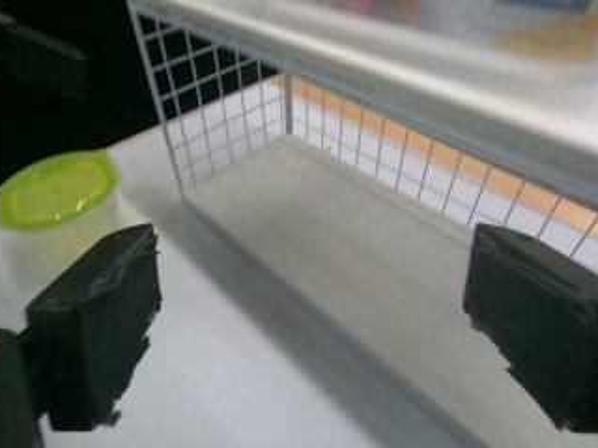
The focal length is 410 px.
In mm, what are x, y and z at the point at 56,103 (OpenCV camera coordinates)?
(-655, -326, 1059)

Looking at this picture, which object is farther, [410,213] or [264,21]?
[410,213]

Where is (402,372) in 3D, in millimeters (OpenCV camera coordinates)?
(68, 97, 270)

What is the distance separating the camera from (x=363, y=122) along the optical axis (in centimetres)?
52.0

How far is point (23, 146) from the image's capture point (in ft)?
3.54

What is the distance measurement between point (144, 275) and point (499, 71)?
0.15m

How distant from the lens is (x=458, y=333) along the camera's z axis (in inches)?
11.44

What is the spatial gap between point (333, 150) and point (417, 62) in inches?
12.04

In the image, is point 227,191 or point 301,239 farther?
point 227,191

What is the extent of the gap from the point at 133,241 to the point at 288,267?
25.1 centimetres

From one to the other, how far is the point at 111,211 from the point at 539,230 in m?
0.39

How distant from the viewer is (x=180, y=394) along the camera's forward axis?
10.88 inches

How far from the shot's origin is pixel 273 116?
0.53 meters

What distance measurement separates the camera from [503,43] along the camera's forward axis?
0.521 ft

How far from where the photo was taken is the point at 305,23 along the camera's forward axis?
210 mm

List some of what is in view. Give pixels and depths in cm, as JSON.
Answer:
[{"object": "green lid", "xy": [55, 191], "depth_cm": 34.7}]

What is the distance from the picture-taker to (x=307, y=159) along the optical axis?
44.3 centimetres

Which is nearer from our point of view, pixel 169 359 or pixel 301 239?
pixel 169 359
